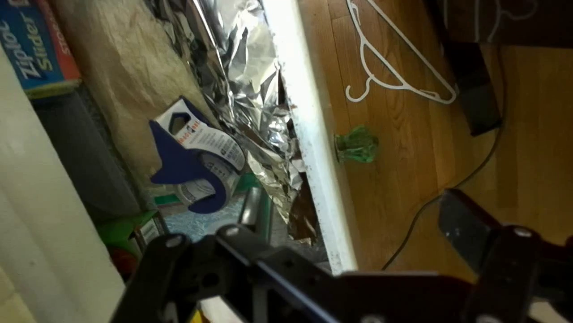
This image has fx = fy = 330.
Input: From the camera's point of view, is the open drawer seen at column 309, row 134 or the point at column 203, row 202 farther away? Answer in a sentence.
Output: Comparing the point at column 203, row 202 with the open drawer seen at column 309, row 134, the object at greater depth is the point at column 203, row 202.
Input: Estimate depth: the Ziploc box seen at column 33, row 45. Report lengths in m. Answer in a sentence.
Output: From the viewpoint of this photo, the Ziploc box seen at column 33, row 45 is 0.279 meters away.
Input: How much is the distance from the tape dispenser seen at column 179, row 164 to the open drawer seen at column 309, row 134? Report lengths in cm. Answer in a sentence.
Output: In the real scene, the tape dispenser seen at column 179, row 164 and the open drawer seen at column 309, row 134 are separated by 11.7 centimeters, point to point.
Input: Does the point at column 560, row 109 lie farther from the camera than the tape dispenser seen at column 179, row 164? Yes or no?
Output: yes
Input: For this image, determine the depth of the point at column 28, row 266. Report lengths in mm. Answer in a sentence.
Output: The distance between the lens and the point at column 28, row 266 is 198 millimeters.
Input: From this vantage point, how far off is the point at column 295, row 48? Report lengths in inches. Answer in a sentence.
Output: Measured from the camera, the point at column 295, row 48 is 7.8 inches away.
